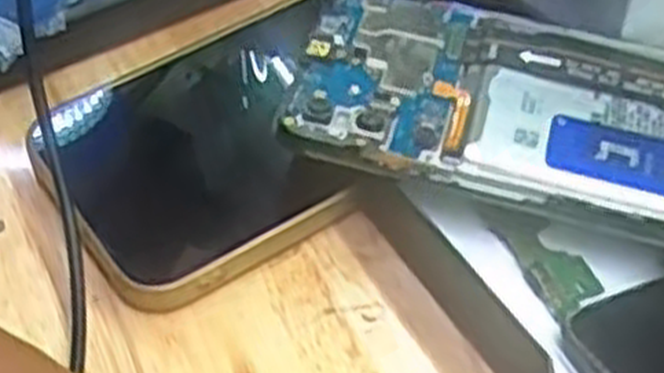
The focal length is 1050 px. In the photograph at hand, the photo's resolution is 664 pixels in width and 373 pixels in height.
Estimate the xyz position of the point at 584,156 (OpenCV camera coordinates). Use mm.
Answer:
(66, -8, 281)

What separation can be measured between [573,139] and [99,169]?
0.973 feet

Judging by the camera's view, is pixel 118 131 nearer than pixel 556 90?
No

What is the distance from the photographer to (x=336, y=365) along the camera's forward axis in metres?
0.27

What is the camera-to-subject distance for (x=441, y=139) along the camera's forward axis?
280mm

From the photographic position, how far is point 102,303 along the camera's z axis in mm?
285

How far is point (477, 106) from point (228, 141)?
287mm

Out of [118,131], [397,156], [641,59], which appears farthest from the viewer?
[118,131]

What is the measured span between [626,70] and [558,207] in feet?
0.17

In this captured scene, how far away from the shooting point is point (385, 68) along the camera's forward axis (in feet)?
0.98

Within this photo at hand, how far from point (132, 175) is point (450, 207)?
0.957ft

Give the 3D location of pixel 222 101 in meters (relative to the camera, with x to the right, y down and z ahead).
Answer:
(-0.058, -0.045, 0.552)

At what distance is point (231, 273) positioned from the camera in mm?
285

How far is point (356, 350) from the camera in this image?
0.28 meters

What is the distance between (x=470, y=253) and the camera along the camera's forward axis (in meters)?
0.28

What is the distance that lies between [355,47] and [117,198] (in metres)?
0.27

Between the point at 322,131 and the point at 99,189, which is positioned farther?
the point at 99,189

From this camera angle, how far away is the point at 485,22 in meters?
0.32

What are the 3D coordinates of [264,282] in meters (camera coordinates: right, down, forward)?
(-0.019, 0.027, 0.288)

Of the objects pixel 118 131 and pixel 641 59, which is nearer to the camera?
pixel 641 59

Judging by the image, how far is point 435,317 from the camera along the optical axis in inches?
11.20

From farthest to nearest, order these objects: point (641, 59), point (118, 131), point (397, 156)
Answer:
point (118, 131), point (641, 59), point (397, 156)

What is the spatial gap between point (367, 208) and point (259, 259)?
35 millimetres
